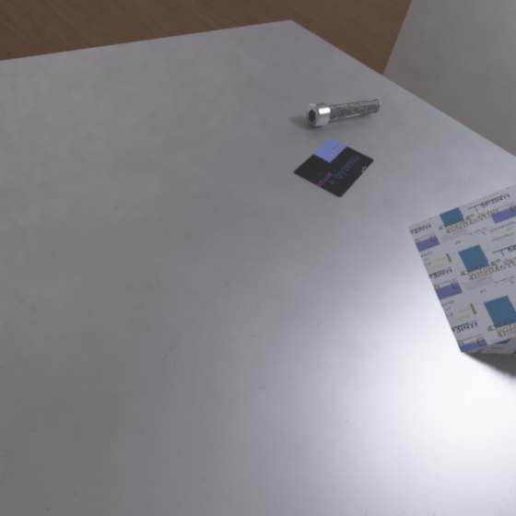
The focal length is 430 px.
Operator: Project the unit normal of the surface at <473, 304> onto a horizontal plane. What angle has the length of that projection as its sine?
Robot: 39°
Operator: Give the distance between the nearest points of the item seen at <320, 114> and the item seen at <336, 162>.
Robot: 2.1 cm
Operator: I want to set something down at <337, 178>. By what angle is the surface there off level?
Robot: 0°
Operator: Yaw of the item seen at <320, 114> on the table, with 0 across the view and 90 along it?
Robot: 29°
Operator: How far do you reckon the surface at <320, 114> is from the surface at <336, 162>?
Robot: 6.4 cm
